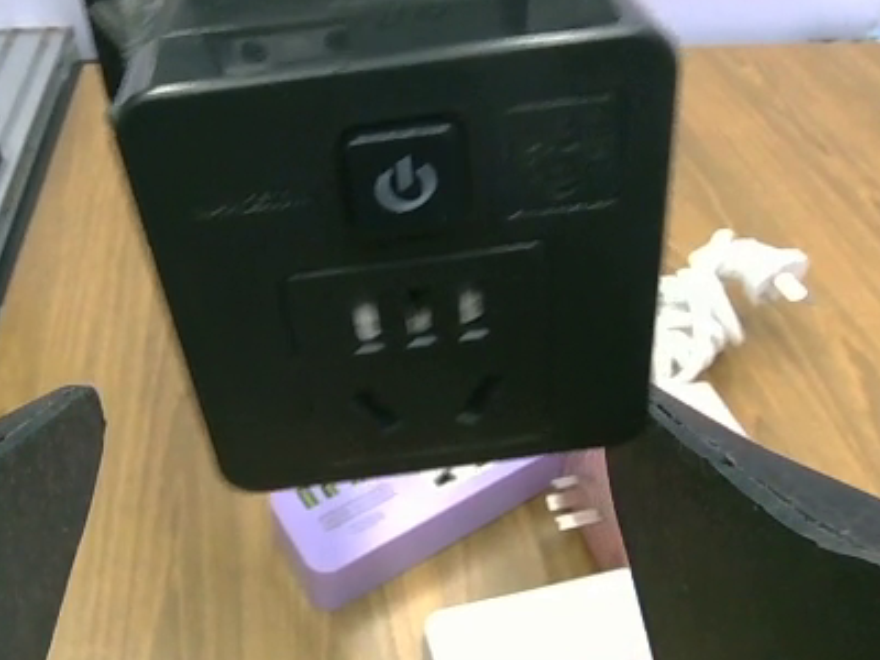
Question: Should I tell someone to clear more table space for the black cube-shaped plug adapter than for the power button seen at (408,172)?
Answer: yes

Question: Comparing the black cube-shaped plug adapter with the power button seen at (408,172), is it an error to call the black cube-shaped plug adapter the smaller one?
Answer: yes

